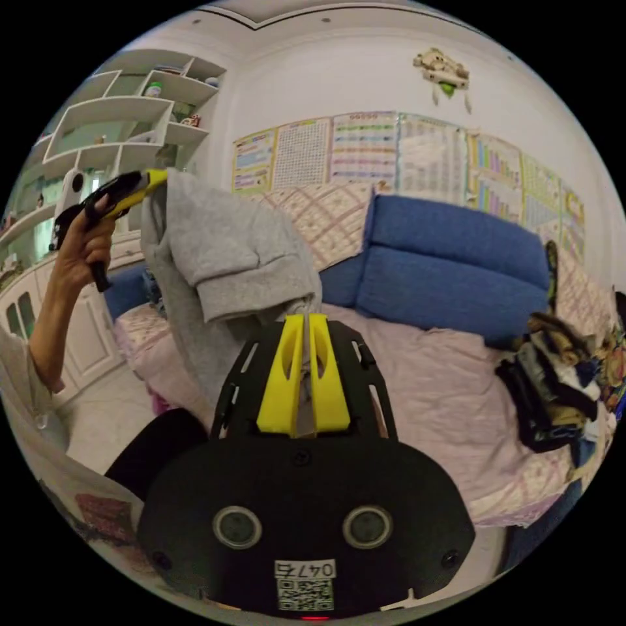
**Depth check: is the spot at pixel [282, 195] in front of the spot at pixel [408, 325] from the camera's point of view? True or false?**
False

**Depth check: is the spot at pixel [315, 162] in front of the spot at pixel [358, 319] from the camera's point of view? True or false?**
False

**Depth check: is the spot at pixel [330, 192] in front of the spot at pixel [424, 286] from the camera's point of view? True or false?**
False

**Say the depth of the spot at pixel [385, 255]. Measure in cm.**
102.5 centimeters, roughly.

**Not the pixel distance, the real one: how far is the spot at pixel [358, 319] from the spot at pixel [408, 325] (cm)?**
They're about 31.5 centimeters apart.

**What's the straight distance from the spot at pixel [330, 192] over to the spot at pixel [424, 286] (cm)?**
About 86.6 centimeters, straight-line.

